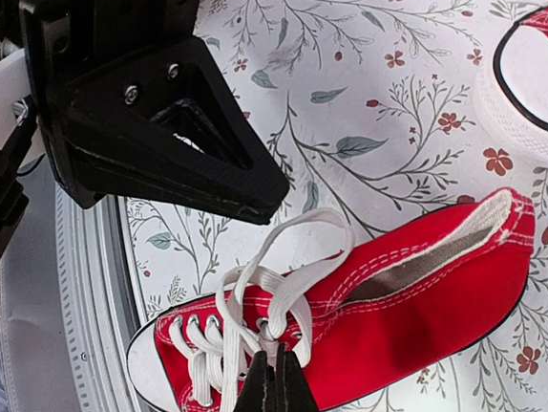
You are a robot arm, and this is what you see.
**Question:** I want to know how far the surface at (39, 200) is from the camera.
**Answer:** 45.4 centimeters.

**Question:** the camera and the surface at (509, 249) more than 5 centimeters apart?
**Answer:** Yes.

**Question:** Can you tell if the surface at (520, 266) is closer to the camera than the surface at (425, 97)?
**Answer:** Yes.

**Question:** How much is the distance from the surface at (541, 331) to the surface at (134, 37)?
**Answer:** 22.0 centimeters.

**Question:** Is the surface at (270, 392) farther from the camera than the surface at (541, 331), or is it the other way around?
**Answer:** The surface at (541, 331).

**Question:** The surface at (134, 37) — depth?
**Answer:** 10.0 centimeters.

